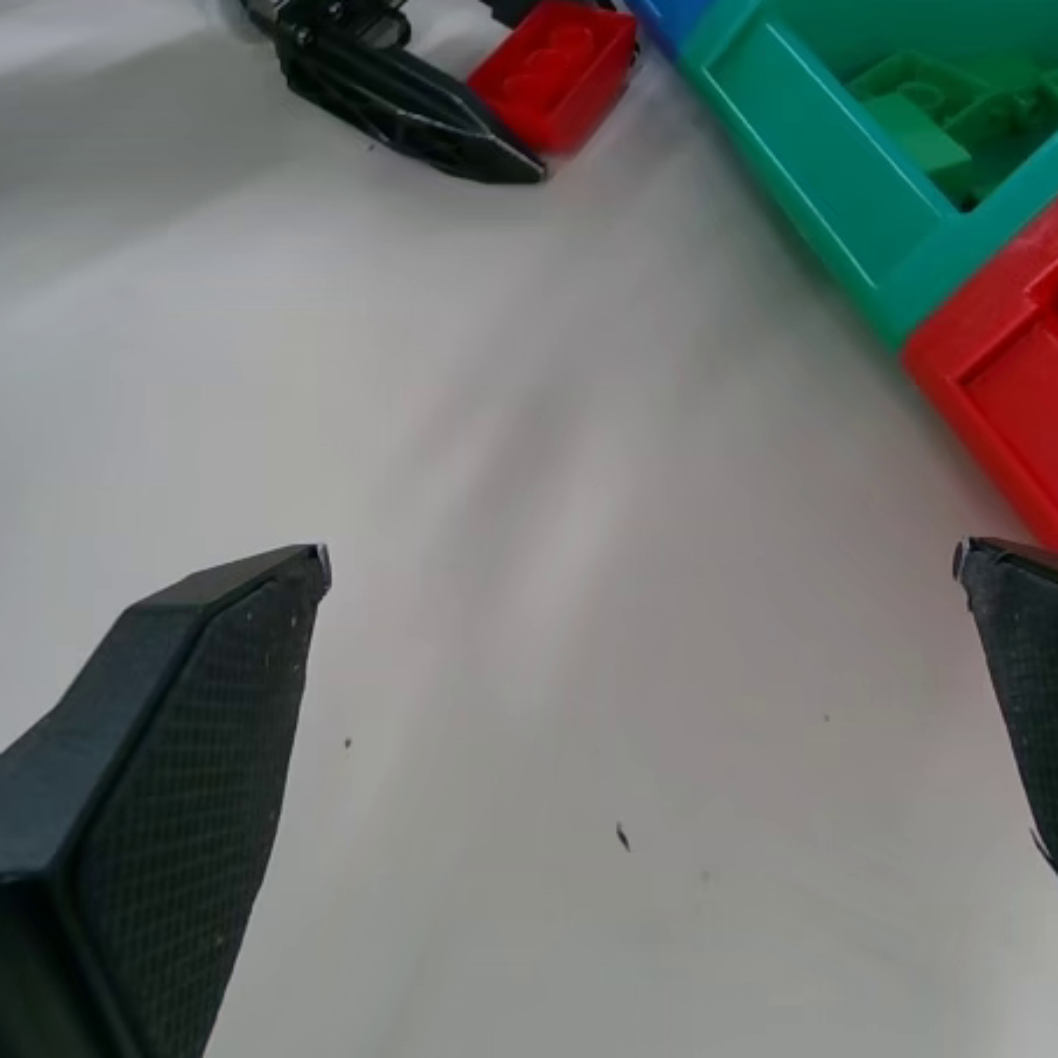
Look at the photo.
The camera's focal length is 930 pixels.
Planning a pinch grasp on the red block at (x=552, y=82): how wide is it?
I'd estimate 38 mm.
